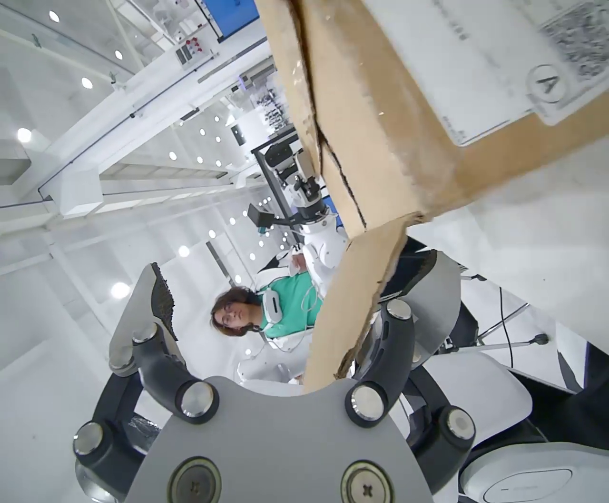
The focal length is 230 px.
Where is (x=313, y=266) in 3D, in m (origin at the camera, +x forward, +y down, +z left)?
(0.527, 0.053, -0.051)

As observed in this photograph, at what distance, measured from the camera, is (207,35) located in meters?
3.79

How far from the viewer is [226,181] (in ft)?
21.39

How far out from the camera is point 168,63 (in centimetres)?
373.0

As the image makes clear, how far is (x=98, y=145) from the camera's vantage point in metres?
3.77

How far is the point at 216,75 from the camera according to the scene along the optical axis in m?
4.00

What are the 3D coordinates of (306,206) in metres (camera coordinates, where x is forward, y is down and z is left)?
(0.430, -0.069, -0.028)

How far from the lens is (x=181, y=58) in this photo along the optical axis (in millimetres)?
3758

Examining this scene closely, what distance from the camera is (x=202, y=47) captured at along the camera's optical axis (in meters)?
3.81

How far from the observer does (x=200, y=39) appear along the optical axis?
12.398ft

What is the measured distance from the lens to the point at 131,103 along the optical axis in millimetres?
3717

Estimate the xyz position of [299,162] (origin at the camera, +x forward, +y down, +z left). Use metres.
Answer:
(0.359, -0.127, -0.012)
